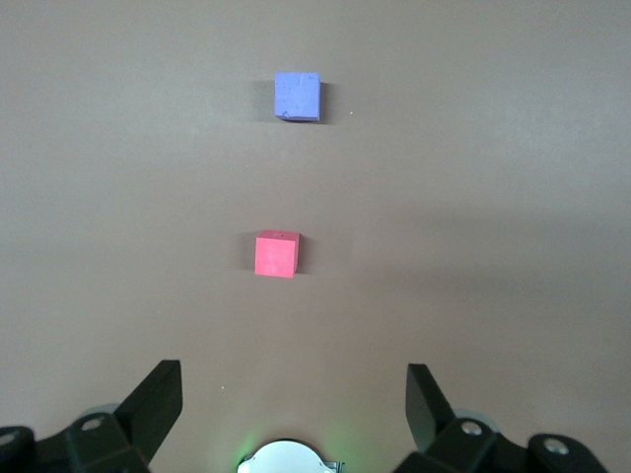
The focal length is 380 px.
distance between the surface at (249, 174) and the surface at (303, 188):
8.8 centimeters
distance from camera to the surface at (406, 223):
61.8 centimeters
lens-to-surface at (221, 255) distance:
64.2 centimeters
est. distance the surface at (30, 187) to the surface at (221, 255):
33.7 centimeters
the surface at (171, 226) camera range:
63.5 centimeters
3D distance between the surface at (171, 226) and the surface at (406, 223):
38.9 centimeters
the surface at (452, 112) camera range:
58.1 centimeters
